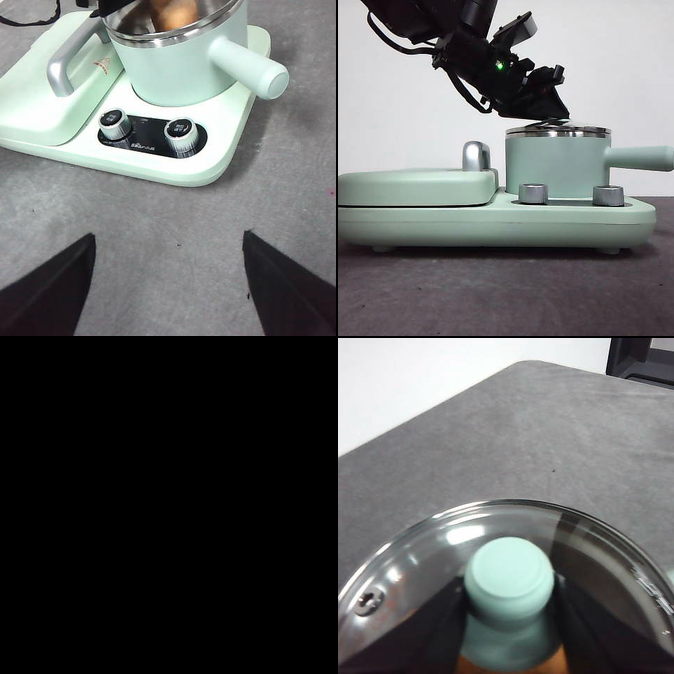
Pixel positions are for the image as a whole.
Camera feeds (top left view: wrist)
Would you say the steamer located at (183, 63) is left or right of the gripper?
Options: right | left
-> right
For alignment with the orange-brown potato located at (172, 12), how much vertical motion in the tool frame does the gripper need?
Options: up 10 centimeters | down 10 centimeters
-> up 10 centimeters
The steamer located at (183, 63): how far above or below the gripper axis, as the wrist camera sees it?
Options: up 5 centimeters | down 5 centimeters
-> up 5 centimeters
